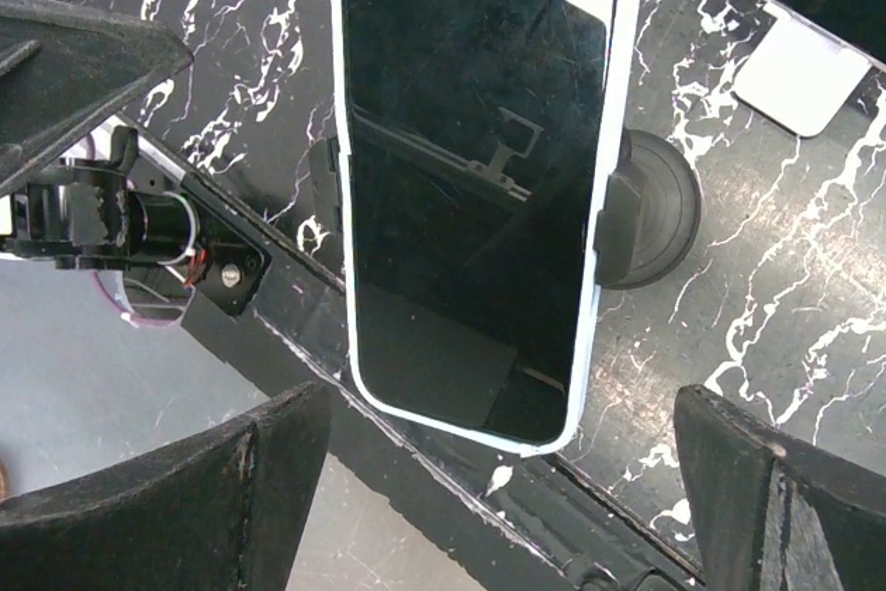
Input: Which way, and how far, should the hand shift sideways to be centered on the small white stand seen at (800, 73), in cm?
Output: Right: 18.6cm.
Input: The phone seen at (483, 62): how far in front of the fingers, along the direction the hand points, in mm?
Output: 58mm.
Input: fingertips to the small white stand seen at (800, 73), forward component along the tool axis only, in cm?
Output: 29.0cm.
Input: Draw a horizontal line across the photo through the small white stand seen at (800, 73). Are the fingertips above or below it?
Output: Below.
